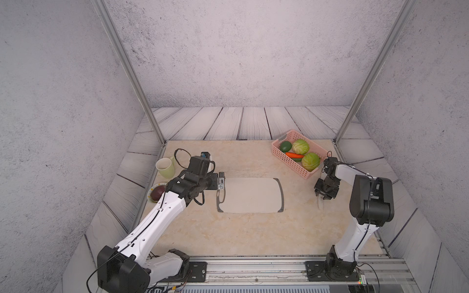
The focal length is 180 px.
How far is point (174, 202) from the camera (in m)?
0.503
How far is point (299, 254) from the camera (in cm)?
80.1
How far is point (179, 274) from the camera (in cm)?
64.4
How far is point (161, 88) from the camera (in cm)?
99.1
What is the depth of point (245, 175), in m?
1.060
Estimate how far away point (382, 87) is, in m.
0.882
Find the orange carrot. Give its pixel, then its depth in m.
(292, 155), 1.123 m
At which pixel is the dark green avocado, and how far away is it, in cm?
(285, 146), 115.0 cm
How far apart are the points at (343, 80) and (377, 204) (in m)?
0.701
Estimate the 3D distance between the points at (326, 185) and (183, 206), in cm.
64.2
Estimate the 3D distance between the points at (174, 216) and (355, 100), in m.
1.088
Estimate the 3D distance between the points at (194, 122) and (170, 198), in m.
0.729
